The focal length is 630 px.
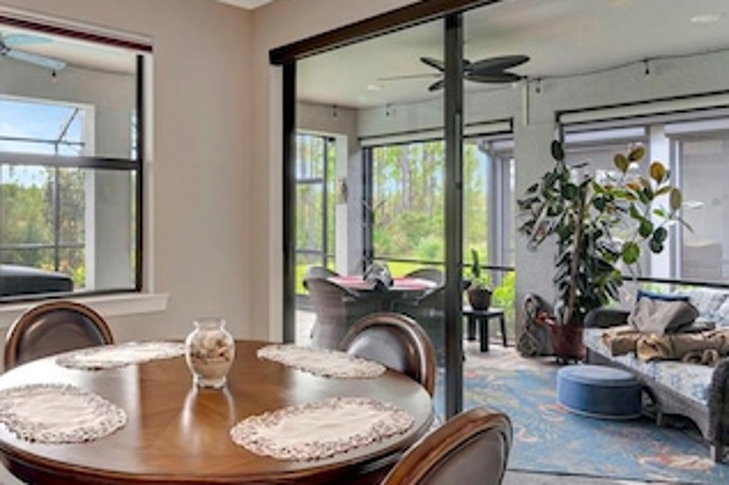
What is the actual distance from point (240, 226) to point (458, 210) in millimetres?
1396

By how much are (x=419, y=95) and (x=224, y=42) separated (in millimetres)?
1289

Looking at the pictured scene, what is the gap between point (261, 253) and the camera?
3.93 m

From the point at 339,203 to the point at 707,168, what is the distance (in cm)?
189

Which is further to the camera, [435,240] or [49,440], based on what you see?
[435,240]

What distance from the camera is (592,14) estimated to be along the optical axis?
2.95 m

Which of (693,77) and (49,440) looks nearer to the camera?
(49,440)

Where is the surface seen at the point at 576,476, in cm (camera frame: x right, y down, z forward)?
(90, 105, 324)

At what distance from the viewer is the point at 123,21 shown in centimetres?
321

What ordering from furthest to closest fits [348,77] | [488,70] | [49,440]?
[348,77]
[488,70]
[49,440]

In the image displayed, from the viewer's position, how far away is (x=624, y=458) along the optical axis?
3237 millimetres

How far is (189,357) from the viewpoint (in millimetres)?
1808

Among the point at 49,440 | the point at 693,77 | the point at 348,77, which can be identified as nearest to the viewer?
the point at 49,440

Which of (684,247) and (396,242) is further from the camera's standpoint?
(396,242)

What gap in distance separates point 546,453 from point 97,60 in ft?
10.1

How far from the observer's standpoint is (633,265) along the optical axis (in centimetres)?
287

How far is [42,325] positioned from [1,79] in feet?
4.49

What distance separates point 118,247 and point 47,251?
1.44ft

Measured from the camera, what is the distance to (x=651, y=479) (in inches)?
124

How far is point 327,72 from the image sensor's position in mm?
3871

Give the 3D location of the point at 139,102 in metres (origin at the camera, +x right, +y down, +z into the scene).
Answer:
(-1.32, -0.82, 3.44)

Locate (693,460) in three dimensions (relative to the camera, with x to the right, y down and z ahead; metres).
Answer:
(1.29, 0.88, 3.04)

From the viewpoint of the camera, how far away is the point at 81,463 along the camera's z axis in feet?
4.13
